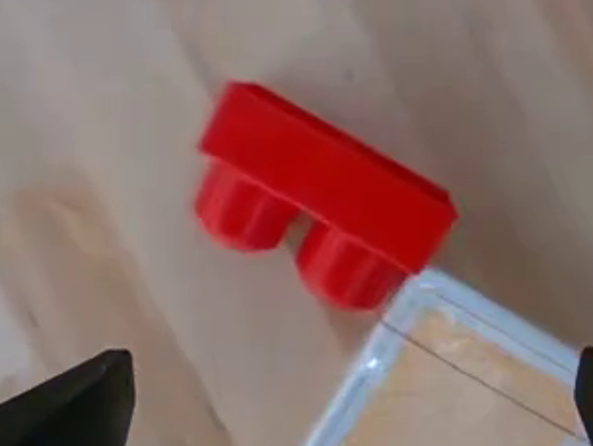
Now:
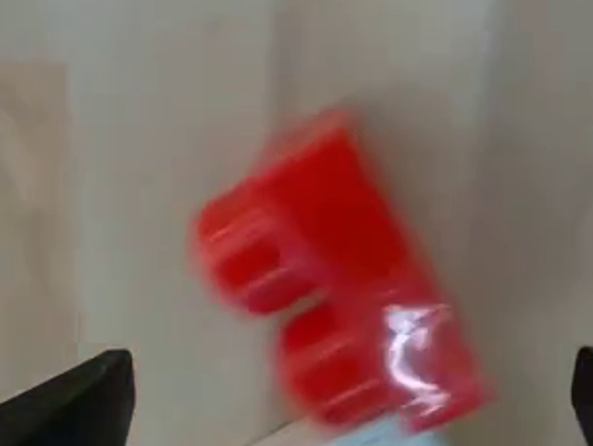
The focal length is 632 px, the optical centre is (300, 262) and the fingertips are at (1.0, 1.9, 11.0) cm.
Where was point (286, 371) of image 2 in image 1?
[313, 283]
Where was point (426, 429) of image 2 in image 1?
[424, 266]
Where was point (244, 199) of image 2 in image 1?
[213, 172]
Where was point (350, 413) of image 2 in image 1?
[375, 293]
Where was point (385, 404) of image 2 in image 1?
[399, 270]
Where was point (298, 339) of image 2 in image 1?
[307, 255]
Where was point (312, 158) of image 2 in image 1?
[225, 107]
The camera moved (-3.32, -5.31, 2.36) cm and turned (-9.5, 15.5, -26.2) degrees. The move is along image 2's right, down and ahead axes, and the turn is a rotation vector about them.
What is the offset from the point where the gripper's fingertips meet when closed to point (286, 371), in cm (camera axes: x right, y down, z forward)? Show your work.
Same point in image 1: (313, 283)
Lens distortion: small
With the camera's turn undone = (313, 283) rotated by (9.5, -15.5, 26.2) degrees = (157, 144)
Parallax in y = 144 - 371 = -227 px
Pixels from centre = 144 - 262 = -118 px
Depth = (focal length * move down - pixels from centre * move ahead) / parallax = (632 * (-5.31) - (-118) * 2.36) / (-227) = (-3355.92 - (-278.48)) / (-227) = -3077.44 / (-227) = 13.6 cm
Right of the camera = (x - centre x) * depth / focal length = (286 - 300) * 13.6 / 632 = -0.3 cm
Down from the camera = (y - centre y) * depth / focal length = (371 - 262) * 13.6 / 632 = 2.3 cm
From the fingertips = (right, down, depth) - fingertips = (-0.3, 2.3, 13.6) - (1.0, 1.9, 11.0) = (-1.3, 0.4, 2.6) cm
Between the fingers? no
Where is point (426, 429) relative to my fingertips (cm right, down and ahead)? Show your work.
Same point in image 1: (424, 266)
Lens distortion: small
With the camera's turn undone = (424, 266) rotated by (9.5, -15.5, 26.2) degrees = (266, 180)
Parallax in y = 180 - 429 = -249 px
Pixels from centre = 180 - 262 = -82 px
Depth = (focal length * move down - pixels from centre * move ahead) / parallax = (632 * (-5.31) - (-82) * 2.36) / (-249) = (-3355.92 - (-193.52)) / (-249) = -3162.4 / (-249) = 12.7 cm
Right of the camera = (x - centre x) * depth / focal length = (426 - 300) * 12.7 / 632 = 2.5 cm
Down from the camera = (y - centre y) * depth / focal length = (429 - 262) * 12.7 / 632 = 3.4 cm
From the fingertips = (right, down, depth) - fingertips = (2.5, 3.4, 12.7) - (1.0, 1.9, 11.0) = (1.5, 1.5, 1.7) cm
Between the fingers? no
